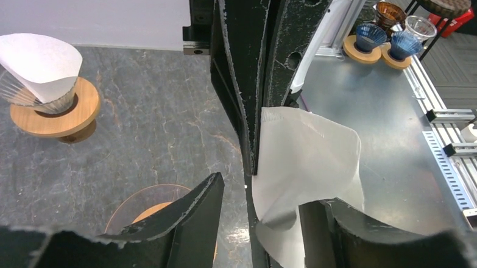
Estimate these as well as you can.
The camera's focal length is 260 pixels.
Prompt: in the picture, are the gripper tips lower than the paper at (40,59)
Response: Yes.

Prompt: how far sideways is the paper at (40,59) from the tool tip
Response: I'd say 29.1 cm left.

